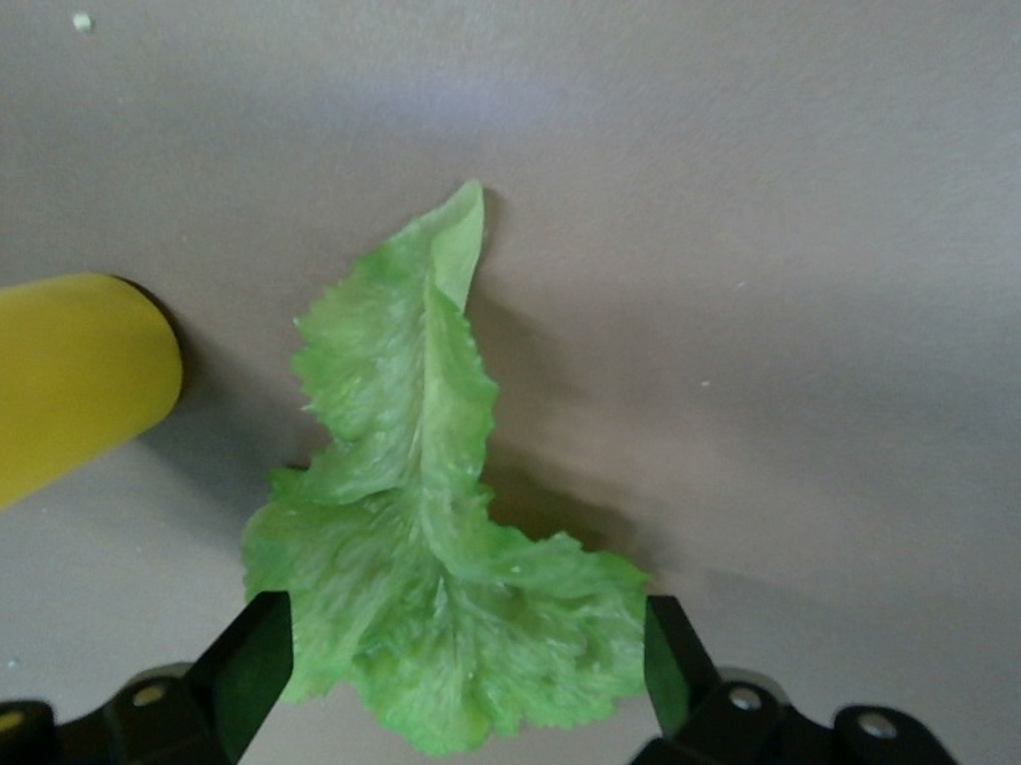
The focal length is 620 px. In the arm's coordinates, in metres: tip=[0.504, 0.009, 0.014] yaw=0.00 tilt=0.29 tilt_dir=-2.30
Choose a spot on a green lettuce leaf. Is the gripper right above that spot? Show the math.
Green lettuce leaf: at (423, 576)
Where the gripper would land: (482, 587)
Gap right in the picture ≈ -0.016 m
Gap up in the picture ≈ 0.003 m
Picture right, in the arm's axes = (cos(yaw), sin(yaw)) = (cos(0.00), sin(0.00)) = (1.000, 0.000)
Picture up, in the arm's axes = (-sin(yaw), cos(yaw)) = (0.000, 1.000)
Move = gap right × picture right + gap up × picture up = -0.016 × (1.000, 0.000) + 0.003 × (0.000, 1.000) = (-0.016, 0.003) m
Target = tip + move = (0.504, 0.009) + (-0.016, 0.003) = (0.488, 0.012) m
Length of the move = √((-0.016)² + 0.003²) = 0.016 m
Lined up (within 0.02 m)? 0.016 < 0.02, so yes
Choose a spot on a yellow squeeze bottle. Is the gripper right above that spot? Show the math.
Yellow squeeze bottle: at (72, 384)
Where the gripper would land: (482, 587)
Gap right in the picture ≈ -0.090 m
Gap up in the picture ≈ 0.064 m
Picture right, in the arm's axes = (cos(yaw), sin(yaw)) = (cos(0.00), sin(0.00)) = (1.000, 0.000)
Picture up, in the arm's axes = (-sin(yaw), cos(yaw)) = (0.000, 1.000)
Move = gap right × picture right + gap up × picture up = -0.090 × (1.000, 0.000) + 0.064 × (0.000, 1.000) = (-0.090, 0.064) m
Target = tip + move = (0.504, 0.009) + (-0.090, 0.064) = (0.414, 0.073) m
Length of the move = √((-0.090)² + 0.064²) = 0.110 m
Lined up (within 0.02 m)? 0.110 ≥ 0.02, so no
